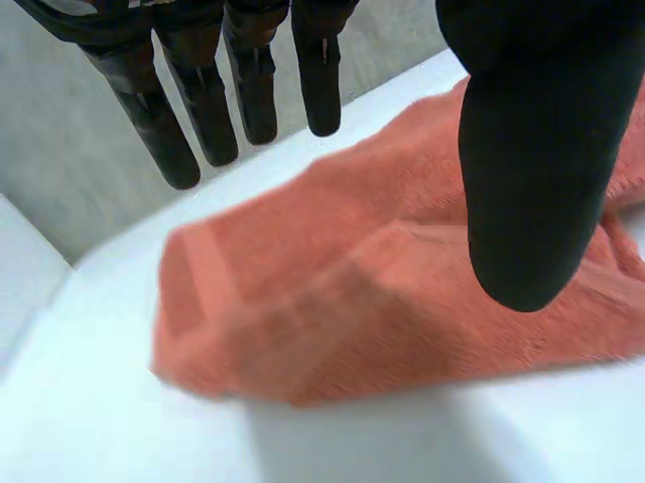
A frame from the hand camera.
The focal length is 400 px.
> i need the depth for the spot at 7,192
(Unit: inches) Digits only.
22.4
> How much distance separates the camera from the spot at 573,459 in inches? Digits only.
5.4
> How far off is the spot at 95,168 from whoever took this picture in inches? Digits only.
23.3
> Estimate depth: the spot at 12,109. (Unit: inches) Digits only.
21.0
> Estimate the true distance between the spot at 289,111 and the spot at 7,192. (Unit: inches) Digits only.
17.1
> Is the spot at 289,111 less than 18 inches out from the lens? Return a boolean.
False
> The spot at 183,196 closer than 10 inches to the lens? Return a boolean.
False
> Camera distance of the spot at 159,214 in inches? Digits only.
24.6
